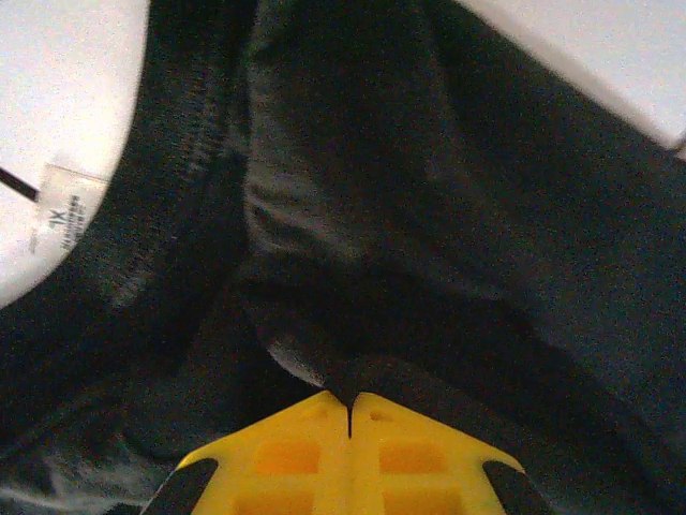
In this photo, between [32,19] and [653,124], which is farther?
[653,124]

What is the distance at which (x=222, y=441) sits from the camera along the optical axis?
69 mm

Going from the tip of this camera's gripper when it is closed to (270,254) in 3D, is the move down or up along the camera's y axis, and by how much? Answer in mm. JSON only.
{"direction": "up", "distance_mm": 36}

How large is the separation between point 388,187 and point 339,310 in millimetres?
40

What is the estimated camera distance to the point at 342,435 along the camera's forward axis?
0.07 metres

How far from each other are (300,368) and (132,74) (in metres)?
0.10

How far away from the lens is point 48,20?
12.0 cm

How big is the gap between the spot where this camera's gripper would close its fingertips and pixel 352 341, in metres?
0.04

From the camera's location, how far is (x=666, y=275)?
0.494 ft

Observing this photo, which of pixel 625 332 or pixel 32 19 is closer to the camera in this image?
pixel 32 19

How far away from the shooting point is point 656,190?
14.4 cm

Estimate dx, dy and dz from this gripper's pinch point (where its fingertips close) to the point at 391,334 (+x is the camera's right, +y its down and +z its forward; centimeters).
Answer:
(1.4, -1.1, 3.9)

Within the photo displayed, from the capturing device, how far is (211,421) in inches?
4.83

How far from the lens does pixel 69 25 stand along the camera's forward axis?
0.12m

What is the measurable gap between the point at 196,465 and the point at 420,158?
10.0 centimetres

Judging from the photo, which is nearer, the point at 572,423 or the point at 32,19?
the point at 32,19

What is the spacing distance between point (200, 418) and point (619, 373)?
5.72 inches

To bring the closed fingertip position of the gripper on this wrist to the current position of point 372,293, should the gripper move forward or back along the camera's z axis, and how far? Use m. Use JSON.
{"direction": "forward", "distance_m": 0.039}

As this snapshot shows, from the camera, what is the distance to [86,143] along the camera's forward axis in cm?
12.9

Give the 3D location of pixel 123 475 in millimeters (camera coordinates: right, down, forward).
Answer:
(-62, 62, 120)

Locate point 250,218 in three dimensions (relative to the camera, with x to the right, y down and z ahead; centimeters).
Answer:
(-2.8, -1.3, 13.1)

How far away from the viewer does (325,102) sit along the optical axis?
123 mm

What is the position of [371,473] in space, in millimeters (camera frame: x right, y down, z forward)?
(4, 31, 60)

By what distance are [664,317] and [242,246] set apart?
0.500 feet

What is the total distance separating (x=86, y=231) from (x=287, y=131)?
7.1 centimetres
